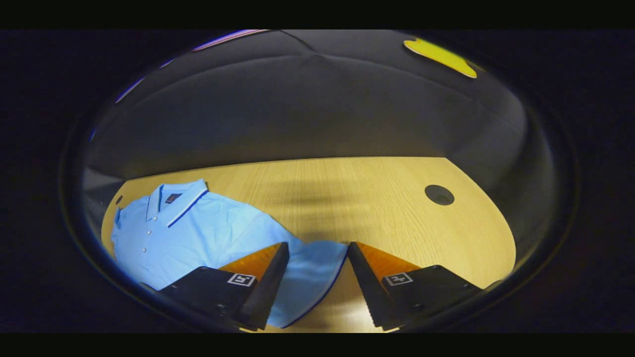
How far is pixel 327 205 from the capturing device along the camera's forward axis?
0.790 ft

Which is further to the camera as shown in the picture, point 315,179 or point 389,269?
point 315,179

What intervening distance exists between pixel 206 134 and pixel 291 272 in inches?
12.04

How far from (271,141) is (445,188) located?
0.381 meters

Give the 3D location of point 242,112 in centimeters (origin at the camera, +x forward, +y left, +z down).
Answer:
(22.6, 13.1, -13.8)

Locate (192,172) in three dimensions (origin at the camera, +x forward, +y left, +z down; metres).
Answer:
(0.313, 0.324, -0.028)

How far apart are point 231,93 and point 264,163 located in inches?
7.25

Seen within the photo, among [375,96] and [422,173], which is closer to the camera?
[375,96]

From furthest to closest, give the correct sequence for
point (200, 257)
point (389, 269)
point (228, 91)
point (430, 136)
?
point (430, 136), point (228, 91), point (200, 257), point (389, 269)

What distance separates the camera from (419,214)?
0.212 m

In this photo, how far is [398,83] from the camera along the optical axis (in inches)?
7.75

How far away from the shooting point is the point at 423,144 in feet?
1.080

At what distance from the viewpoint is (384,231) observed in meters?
0.194

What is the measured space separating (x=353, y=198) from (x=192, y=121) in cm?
34.5

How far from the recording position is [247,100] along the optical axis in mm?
212

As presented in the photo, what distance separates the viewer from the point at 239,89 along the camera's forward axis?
0.194 meters

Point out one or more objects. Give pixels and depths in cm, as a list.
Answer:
- table (376,198): 24.9 cm
- shirt (199,233): 17.6 cm

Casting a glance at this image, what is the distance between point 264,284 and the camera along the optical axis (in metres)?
0.076
